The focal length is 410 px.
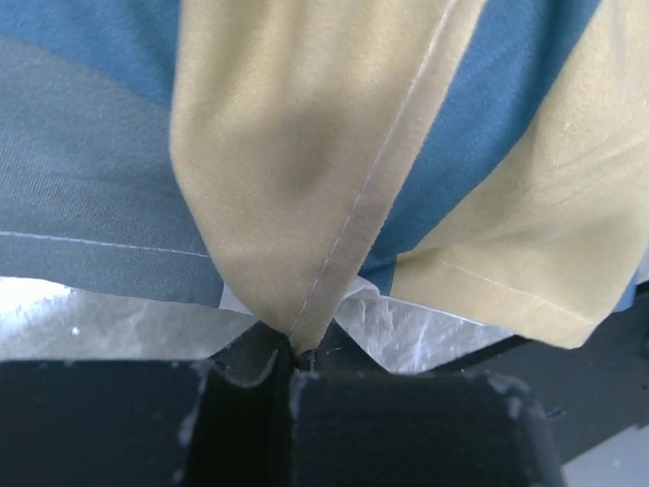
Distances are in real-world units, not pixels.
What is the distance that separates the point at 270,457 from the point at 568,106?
165 millimetres

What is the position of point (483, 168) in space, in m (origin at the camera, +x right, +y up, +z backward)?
(0.066, 0.031, -0.169)

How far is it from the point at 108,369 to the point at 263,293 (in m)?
0.09

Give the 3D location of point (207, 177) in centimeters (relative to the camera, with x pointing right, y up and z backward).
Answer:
(-3.8, 2.1, -13.0)

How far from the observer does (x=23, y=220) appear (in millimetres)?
144

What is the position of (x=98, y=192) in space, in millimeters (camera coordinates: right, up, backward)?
(-86, 19, -152)

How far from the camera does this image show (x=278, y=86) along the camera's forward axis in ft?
0.44

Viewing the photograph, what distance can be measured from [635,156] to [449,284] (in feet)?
0.32

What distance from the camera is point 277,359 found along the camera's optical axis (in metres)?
0.08

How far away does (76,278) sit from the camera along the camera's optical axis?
15.4cm

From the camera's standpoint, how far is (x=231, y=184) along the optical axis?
13.0 centimetres

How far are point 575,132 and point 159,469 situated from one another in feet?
0.60

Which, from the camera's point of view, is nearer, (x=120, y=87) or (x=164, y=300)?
(x=120, y=87)

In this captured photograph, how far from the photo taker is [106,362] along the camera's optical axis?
3.4cm

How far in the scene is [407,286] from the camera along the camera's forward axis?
0.18 m

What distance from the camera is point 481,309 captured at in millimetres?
189

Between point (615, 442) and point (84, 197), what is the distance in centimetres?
40.6

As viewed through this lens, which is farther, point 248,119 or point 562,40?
point 562,40

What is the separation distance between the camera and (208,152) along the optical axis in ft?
0.43

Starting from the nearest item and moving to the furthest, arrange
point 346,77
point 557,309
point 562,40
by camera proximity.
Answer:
point 346,77 < point 562,40 < point 557,309

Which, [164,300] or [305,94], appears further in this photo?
[164,300]

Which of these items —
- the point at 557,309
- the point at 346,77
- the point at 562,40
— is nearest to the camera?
the point at 346,77

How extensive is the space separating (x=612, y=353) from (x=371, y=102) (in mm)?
290
